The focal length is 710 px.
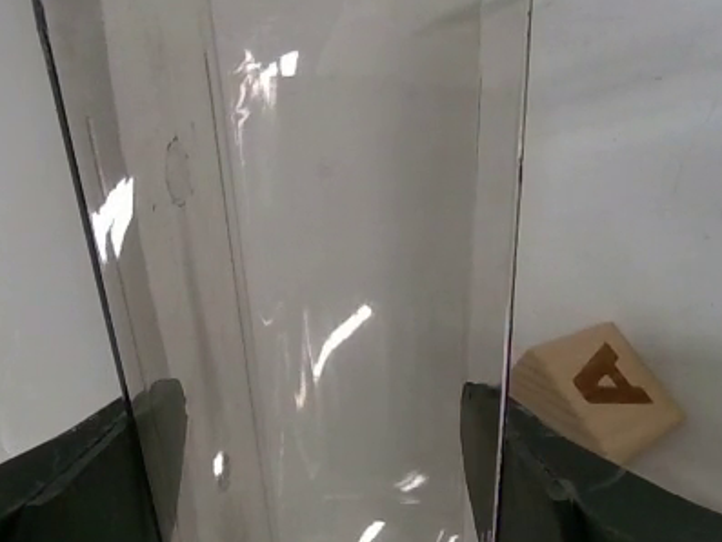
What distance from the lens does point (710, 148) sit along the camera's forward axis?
0.152 m

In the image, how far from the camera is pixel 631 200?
0.554ft

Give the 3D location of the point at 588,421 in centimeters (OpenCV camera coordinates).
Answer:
(4.9, 3.2, 15.2)

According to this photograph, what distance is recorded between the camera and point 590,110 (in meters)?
0.175

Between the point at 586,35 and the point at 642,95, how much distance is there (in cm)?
2.1

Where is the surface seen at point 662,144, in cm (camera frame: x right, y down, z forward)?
(6.7, -2.8, 16.0)

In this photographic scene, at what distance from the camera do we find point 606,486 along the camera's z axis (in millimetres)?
86

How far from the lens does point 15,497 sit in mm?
83

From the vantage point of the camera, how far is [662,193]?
6.40 inches

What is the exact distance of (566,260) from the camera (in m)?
0.188

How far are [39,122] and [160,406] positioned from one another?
47.4cm

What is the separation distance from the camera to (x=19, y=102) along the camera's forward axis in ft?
1.732

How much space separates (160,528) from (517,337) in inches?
4.64

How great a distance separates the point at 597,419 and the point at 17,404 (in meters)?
0.481

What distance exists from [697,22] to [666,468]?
0.102 meters

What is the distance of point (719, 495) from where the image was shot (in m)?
0.162

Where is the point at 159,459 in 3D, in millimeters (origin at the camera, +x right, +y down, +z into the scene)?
(-37, 34, 127)

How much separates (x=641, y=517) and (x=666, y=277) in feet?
0.334

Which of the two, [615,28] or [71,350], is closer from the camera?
[615,28]
